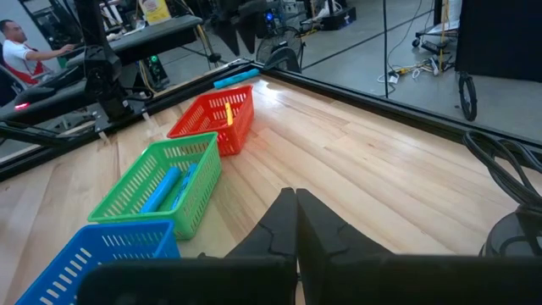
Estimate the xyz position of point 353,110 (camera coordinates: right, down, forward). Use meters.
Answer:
(0.140, -0.072, 0.449)

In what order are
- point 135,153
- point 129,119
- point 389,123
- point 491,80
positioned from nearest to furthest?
point 389,123, point 135,153, point 129,119, point 491,80

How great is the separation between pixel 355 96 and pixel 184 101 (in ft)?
1.477

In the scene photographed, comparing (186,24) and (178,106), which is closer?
(178,106)

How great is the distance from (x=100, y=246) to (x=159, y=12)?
1.278 meters

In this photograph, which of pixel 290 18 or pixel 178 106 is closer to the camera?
pixel 178 106

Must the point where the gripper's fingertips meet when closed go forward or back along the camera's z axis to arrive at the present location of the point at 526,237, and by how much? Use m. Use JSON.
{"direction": "forward", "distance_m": 0.088}

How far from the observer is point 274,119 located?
0.495 m

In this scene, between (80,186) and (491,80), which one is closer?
(80,186)

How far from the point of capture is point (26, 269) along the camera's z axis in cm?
34.2

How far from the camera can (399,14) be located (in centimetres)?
405.1

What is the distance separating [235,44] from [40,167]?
52.4 centimetres

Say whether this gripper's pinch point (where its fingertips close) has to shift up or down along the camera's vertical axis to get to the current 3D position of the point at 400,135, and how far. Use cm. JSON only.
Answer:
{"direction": "up", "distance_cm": 4.4}

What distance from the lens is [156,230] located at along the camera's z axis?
0.263 metres

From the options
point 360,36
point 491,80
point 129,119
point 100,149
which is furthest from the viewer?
point 360,36

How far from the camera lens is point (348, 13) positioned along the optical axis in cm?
452.9

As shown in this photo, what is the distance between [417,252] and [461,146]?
163mm

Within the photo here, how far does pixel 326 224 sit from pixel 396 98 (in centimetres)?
236.4

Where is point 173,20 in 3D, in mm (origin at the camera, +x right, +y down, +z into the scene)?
(-385, -540, 1101)

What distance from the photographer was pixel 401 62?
2.707 metres

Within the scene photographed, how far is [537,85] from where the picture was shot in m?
1.729

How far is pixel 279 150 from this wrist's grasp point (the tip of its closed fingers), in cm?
30.1

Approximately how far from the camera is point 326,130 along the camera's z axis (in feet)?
1.385

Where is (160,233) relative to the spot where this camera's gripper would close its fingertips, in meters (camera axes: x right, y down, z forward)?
(-0.115, 0.058, 0.155)

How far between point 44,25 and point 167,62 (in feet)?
5.234

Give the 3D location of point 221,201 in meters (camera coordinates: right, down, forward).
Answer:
(-0.060, 0.060, 0.350)

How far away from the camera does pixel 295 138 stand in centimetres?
42.6
